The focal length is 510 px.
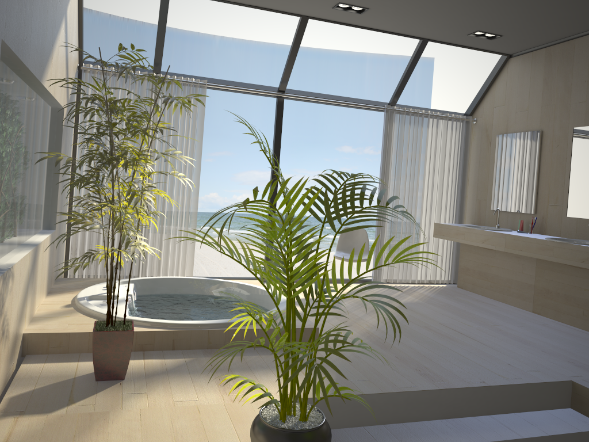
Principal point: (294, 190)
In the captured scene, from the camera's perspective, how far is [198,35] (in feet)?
50.6

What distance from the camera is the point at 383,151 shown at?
5.94 m

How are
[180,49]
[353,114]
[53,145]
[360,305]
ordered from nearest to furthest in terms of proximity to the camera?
[53,145] < [360,305] < [180,49] < [353,114]

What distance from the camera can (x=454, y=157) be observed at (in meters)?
6.27

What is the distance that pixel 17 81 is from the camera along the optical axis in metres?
2.52

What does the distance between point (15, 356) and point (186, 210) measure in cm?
266

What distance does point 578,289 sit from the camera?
459 centimetres

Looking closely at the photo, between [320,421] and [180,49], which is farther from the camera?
[180,49]

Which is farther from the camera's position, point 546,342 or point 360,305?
point 360,305

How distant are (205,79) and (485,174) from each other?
11.3 feet

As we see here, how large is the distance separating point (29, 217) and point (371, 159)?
13888mm

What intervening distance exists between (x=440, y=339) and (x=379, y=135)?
1289 centimetres

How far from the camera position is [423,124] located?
606 centimetres

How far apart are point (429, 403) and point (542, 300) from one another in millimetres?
2703

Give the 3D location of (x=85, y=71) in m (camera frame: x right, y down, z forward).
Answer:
(-2.00, -1.14, 4.89)

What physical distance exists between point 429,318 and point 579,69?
2797mm

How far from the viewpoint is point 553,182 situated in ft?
16.7

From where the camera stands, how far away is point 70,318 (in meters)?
3.26

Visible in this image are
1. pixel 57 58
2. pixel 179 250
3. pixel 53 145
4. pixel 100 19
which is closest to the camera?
pixel 57 58

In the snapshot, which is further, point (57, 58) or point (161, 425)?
point (57, 58)

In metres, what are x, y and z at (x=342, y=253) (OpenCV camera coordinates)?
(0.52, 0.69, 5.54)

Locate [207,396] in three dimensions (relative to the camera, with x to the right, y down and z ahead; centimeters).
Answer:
(-43, 103, 254)

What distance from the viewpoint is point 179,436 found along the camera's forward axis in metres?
2.12
